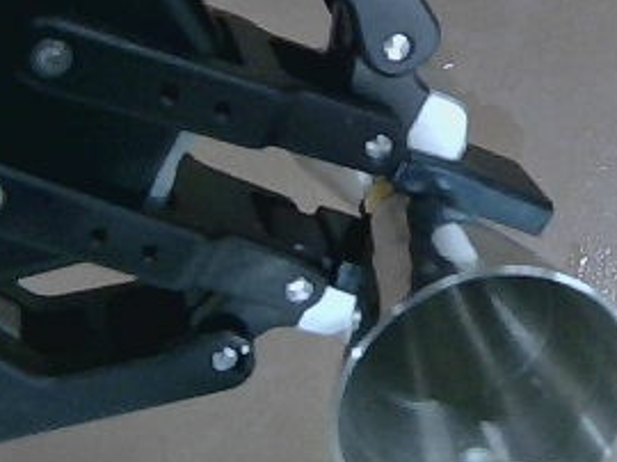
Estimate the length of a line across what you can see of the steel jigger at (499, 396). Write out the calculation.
Real span ≈ 5.1 cm
Edges: (354, 337), (614, 444)
Span in pixels = √((614 − 354)² + (444 − 337)²) = 281 px
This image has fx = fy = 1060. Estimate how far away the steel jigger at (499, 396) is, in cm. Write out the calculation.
Distance from the camera = focal length × real span ÷ span in pixels = 1060 × 5.1 ÷ 281 = 19.2 cm
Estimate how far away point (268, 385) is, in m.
0.43
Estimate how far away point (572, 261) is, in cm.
42.7
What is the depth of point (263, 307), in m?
0.20
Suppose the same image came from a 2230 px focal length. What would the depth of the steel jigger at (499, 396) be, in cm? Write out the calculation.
Distance from the camera = focal length × real span ÷ span in pixels = 2230 × 5.1 ÷ 281 = 40.5 cm
